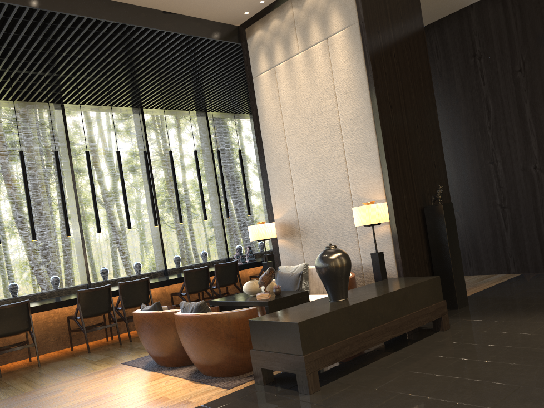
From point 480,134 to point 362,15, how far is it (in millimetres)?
3275

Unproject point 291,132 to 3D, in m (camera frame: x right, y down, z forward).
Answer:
(0.26, -0.95, 6.59)

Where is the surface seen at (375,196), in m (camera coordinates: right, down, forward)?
(1.18, -0.09, 5.66)

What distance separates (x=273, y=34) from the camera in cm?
671

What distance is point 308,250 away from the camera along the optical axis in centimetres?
652

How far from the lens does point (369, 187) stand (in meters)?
5.71

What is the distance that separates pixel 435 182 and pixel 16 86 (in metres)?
6.26

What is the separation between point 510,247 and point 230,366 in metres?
5.29

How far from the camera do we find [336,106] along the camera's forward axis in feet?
19.6

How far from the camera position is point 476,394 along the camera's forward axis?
117 inches

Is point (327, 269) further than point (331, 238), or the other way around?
point (331, 238)

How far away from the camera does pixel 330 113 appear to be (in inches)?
239

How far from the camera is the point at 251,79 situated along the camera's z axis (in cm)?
713

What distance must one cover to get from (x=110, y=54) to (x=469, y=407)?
627cm

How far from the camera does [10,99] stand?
8.03 m

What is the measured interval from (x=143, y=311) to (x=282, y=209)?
2.66 m

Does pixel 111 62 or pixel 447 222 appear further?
pixel 111 62

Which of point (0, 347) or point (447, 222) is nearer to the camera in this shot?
point (447, 222)

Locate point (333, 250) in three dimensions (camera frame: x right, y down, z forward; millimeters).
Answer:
(523, 394, 4179)

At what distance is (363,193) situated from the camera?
5780mm

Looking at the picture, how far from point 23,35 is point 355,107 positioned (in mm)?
4342

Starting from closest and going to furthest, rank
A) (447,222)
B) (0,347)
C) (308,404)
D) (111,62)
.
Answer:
(308,404)
(447,222)
(0,347)
(111,62)

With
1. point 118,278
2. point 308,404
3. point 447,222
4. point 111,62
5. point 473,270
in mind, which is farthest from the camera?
point 118,278
